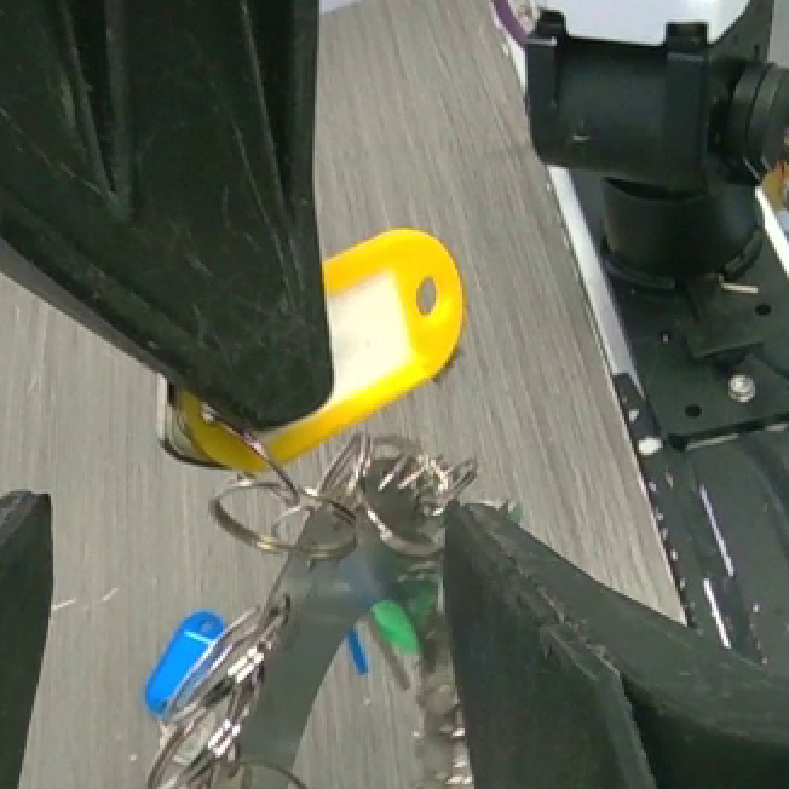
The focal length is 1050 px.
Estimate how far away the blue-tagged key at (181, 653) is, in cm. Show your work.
Real span ≈ 4.7 cm
Edge pixels: (146, 703), (211, 613)
Span in the image = sqrt((211 - 146)^2 + (703 - 613)^2) = 111 px
Depth = focal length * real span / span in the image = 1050 * 4.7 / 111 = 44.5 cm
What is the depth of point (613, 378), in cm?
45.4
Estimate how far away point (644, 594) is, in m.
0.40
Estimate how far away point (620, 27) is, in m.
0.34
